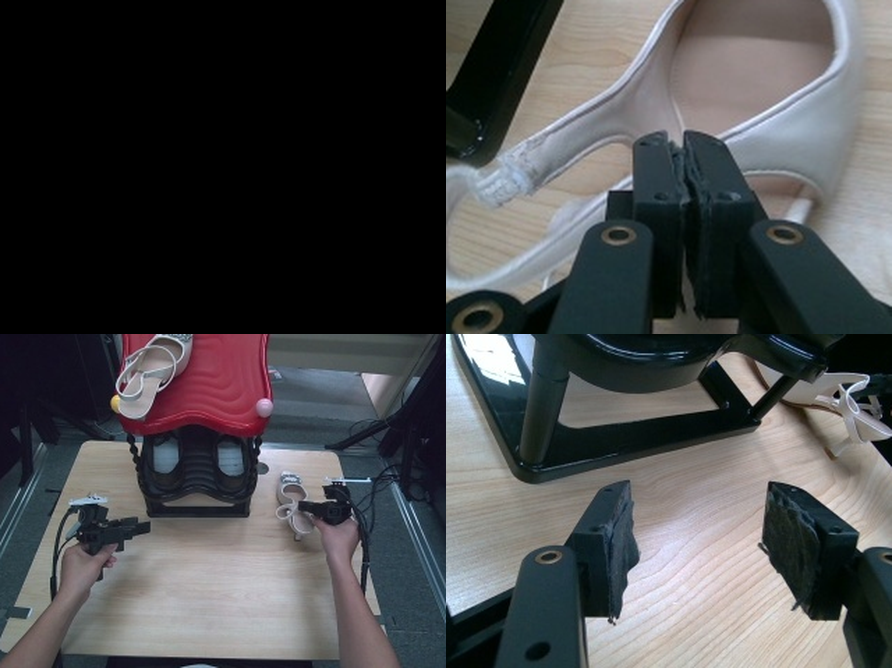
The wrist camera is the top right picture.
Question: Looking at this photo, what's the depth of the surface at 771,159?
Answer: 134 millimeters.

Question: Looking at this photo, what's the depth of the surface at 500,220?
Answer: 194 millimeters.

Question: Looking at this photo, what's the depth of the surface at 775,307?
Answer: 65 millimeters.

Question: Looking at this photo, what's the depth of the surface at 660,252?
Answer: 81 millimeters.

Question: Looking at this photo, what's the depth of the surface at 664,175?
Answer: 90 millimeters.

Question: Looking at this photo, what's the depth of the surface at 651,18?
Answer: 213 millimeters.

